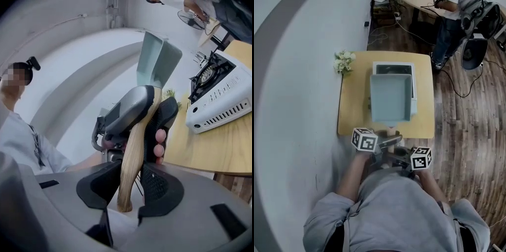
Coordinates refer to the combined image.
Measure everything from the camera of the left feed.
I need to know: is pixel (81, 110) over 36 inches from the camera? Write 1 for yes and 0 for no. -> 0
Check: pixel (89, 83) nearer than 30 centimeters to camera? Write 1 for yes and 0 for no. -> 0
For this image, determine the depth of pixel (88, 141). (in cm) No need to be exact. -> Looks like 41 centimeters.
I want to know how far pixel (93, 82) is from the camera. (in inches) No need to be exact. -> It's 21 inches away.
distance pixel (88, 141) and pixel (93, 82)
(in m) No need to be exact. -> They're about 0.47 meters apart.
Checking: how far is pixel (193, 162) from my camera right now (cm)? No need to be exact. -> Looks like 18 centimeters.
